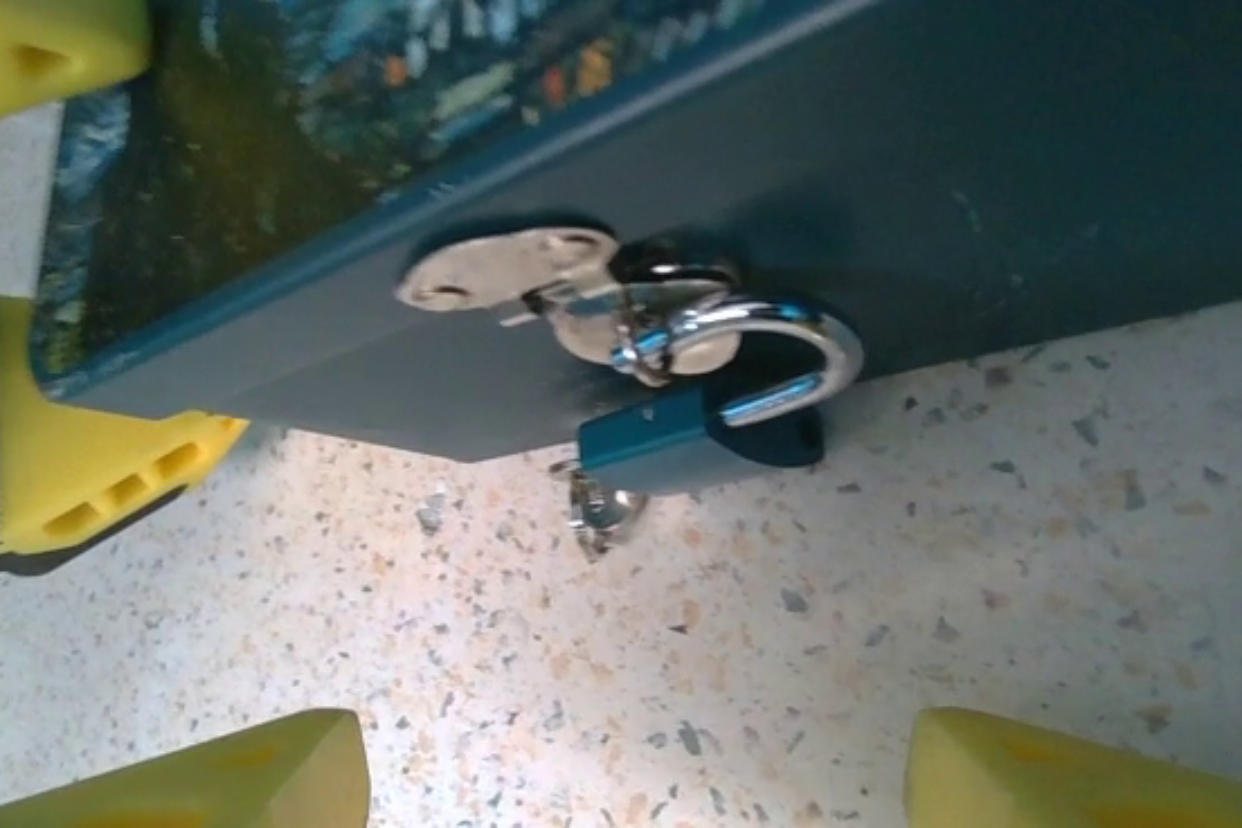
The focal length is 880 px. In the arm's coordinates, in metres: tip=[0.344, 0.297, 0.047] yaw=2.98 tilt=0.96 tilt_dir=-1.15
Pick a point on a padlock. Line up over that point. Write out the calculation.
Padlock: pixel (687, 419)
Where the gripper would land: (796, 739)
Offset right in the image ≈ 0.003 m
Offset up in the image ≈ 0.039 m
Image right, in the arm's axes = (cos(yaw), sin(yaw)) = (cos(2.98), sin(2.98)) = (-0.987, 0.161)
Image up, in the arm's axes = (-sin(yaw), cos(yaw)) = (-0.161, -0.987)
Move = offset right × image right + offset up × image up = 0.003 × (-0.987, 0.161) + 0.039 × (-0.161, -0.987) = (-0.009, -0.038) m
Goal = tip + move = (0.344, 0.297) + (-0.009, -0.038) = (0.335, 0.259) m
Distance to move = √((-0.009)² + (-0.038)²) = 0.039 m
Lined up before the move (within 0.02 m)? 0.039 ≥ 0.02, so no
